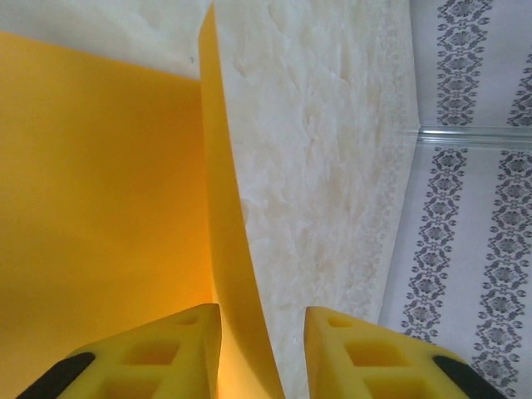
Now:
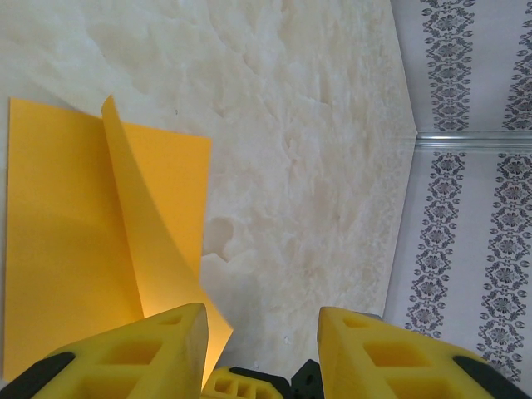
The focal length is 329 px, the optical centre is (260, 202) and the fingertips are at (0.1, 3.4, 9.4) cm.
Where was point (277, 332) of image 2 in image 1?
[286, 331]
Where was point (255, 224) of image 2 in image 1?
[271, 208]
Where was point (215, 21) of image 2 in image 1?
out of view
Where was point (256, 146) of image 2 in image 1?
[276, 117]
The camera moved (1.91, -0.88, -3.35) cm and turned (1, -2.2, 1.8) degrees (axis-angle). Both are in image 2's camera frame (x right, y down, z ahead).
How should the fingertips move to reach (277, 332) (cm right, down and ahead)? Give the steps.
Match in image 1: (286, 331)
Lens distortion: small
Without the rotation = (286, 331) rotated by (-1, 2.2, -1.8) degrees = (303, 337)
Disparity in x = 303 - 277 = 26 px
Pixels from centre = 303 - 260 = 43 px
Depth = (focal length * move right - pixels from centre * move ahead) / disparity = (329 * 1.91 - 43 * (-3.35)) / 26 = (628.39 - (-144.05)) / 26 = 772.44 / 26 = 29.7 cm
Right of the camera = (x - centre x) * depth / focal length = (277 - 260) * 29.7 / 329 = 1.5 cm
Down from the camera = (y - centre y) * depth / focal length = (332 - 202) * 29.7 / 329 = 11.7 cm
Offset = (right, down, depth) - fingertips = (1.5, 11.7, 29.7) - (0.1, 3.4, 9.4) = (1.4, 8.3, 20.3) cm
Between the fingers? no
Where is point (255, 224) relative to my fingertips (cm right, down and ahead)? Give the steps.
Match in image 1: (271, 208)
Lens distortion: small
Without the rotation = (271, 208) rotated by (-1, 2.2, -1.8) degrees = (284, 213)
Disparity in x = 284 - 255 = 29 px
Pixels from centre = 284 - 260 = 24 px
Depth = (focal length * move right - pixels from centre * move ahead) / disparity = (329 * 1.91 - 24 * (-3.35)) / 29 = (628.39 - (-80.4)) / 29 = 708.79 / 29 = 24.4 cm
Right of the camera = (x - centre x) * depth / focal length = (255 - 260) * 24.4 / 329 = -0.4 cm
Down from the camera = (y - centre y) * depth / focal length = (224 - 202) * 24.4 / 329 = 1.6 cm
Offset = (right, down, depth) - fingertips = (-0.4, 1.6, 24.4) - (0.1, 3.4, 9.4) = (-0.5, -1.8, 15.0) cm
Between the fingers? no
